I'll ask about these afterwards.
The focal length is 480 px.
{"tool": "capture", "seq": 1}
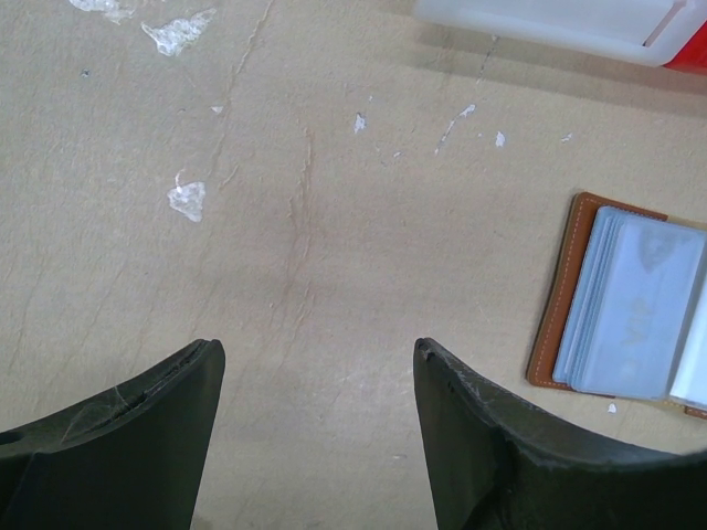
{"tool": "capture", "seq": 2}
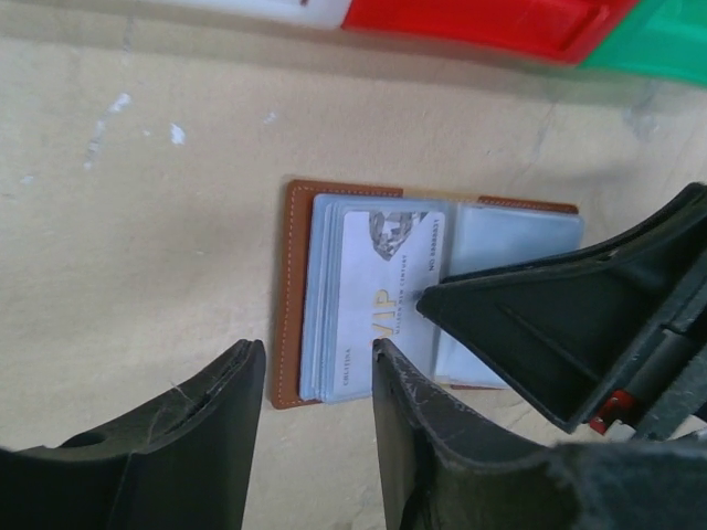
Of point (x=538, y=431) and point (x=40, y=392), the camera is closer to point (x=40, y=392).
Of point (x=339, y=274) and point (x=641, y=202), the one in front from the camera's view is point (x=339, y=274).
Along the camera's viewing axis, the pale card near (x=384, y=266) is 0.216 m out.
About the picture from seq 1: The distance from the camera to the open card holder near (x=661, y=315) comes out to 0.253 m.
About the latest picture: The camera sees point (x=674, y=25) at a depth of 0.217 m.
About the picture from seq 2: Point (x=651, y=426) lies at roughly 0.161 m from the camera.
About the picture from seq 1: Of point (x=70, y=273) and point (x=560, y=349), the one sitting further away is point (x=560, y=349).
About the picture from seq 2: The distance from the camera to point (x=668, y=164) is 0.313 m.
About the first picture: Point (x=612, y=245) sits 0.241 m from the camera.
